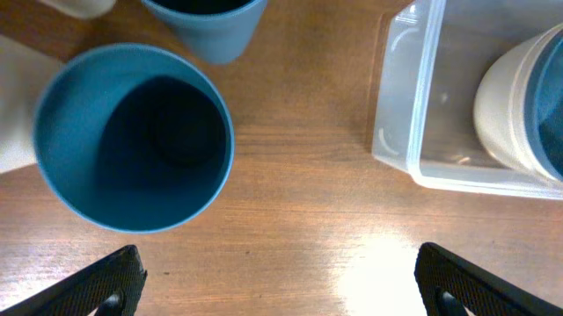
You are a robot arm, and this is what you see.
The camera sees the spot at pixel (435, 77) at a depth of 33.8 centimetres.
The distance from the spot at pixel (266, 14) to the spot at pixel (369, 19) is 11.5 centimetres.
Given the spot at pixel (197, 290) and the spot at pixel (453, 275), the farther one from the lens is the spot at pixel (197, 290).
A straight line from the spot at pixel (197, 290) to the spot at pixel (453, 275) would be 31.0 centimetres long.
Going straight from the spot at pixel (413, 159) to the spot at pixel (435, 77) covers 15.4 centimetres.
